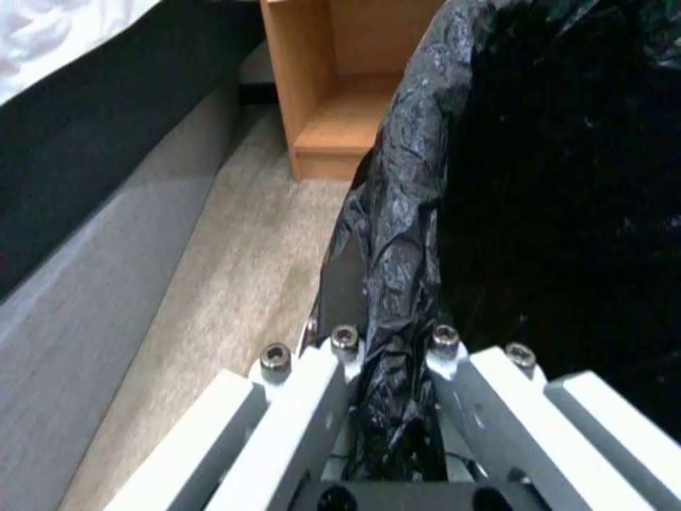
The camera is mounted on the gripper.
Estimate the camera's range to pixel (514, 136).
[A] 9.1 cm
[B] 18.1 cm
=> B
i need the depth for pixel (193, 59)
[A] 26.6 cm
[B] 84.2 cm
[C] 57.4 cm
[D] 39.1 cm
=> C
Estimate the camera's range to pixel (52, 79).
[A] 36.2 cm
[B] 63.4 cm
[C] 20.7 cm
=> A
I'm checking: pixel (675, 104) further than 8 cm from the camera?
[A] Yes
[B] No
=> A
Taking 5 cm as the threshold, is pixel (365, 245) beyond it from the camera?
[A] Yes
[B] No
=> A
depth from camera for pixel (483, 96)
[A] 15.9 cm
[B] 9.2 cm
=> A
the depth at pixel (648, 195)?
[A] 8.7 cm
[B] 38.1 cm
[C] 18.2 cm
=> C
